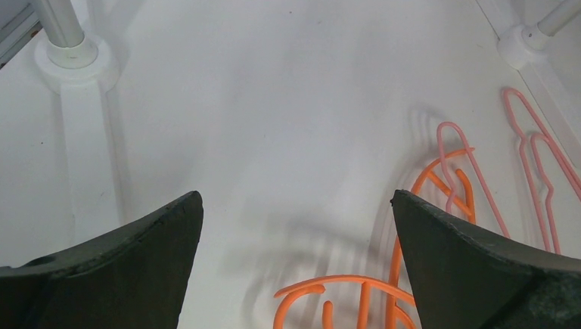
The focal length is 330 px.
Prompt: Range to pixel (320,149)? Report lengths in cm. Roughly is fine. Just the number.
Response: 31

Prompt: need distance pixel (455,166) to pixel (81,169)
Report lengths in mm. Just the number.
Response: 342

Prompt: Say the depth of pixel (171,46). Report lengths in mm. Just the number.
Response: 330

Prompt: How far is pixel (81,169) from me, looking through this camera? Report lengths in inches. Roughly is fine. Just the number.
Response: 10

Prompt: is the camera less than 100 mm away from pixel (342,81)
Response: no

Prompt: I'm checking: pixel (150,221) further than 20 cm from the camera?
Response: no

